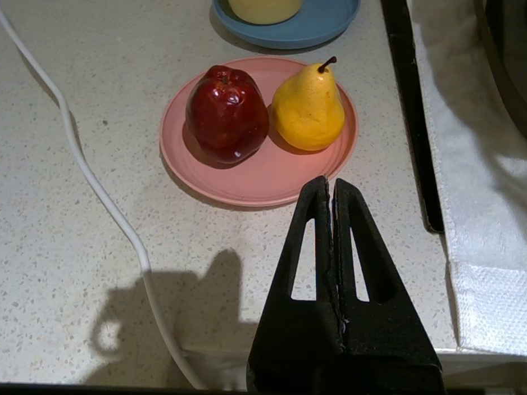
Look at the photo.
Let's figure out how wide the pear located at (308, 110) is. Answer: I'd estimate 2.4in.
how wide the apple is? Answer: About 2.7in, judging by the image.
Estimate how far from the lens the pink plate is. Answer: Close to 13.3in.
